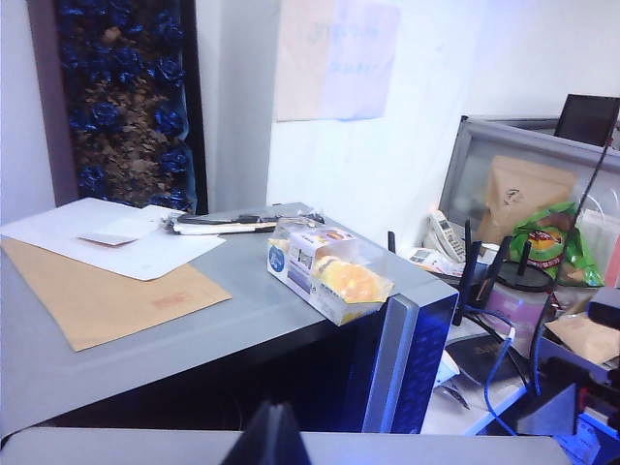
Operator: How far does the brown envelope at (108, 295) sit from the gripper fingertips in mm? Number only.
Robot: 364
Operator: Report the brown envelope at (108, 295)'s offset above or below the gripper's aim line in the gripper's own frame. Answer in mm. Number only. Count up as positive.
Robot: -169
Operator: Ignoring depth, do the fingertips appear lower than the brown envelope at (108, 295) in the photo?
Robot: yes
